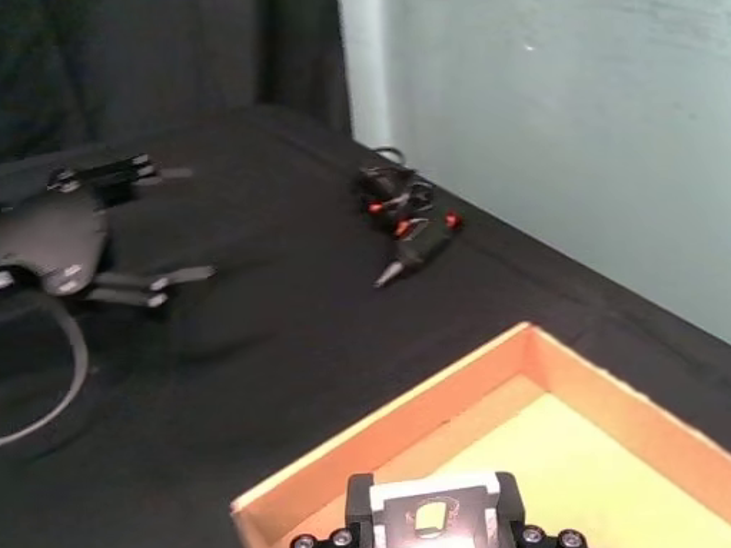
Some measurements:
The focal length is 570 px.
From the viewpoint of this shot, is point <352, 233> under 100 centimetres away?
Yes
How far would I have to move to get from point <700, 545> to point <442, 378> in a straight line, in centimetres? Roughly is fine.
~15 centimetres
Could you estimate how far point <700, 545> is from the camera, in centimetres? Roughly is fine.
~26 centimetres
